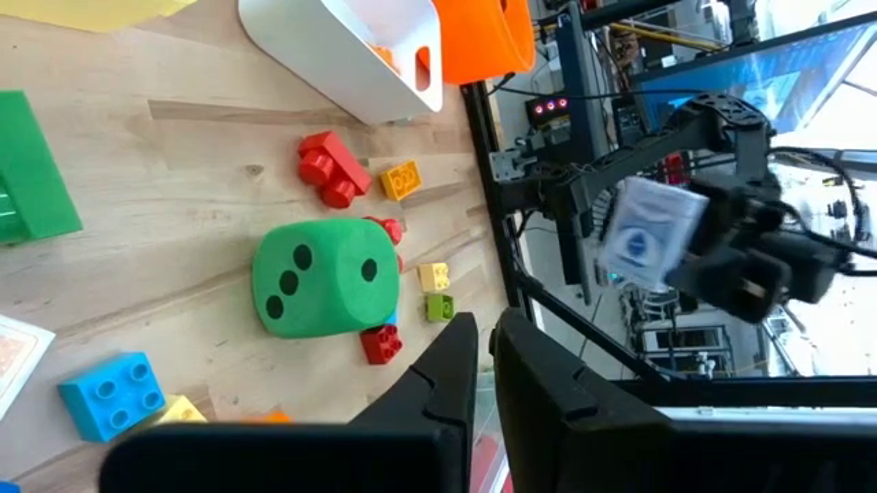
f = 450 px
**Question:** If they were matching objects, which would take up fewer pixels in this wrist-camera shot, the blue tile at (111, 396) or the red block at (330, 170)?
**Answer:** the red block

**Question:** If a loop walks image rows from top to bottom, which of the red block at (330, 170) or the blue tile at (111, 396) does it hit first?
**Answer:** the red block

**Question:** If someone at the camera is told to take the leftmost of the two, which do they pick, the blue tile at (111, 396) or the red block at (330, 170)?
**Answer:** the blue tile

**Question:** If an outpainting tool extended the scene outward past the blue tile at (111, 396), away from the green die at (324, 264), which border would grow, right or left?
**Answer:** left

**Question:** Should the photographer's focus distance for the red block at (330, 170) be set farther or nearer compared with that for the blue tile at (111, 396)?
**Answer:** farther

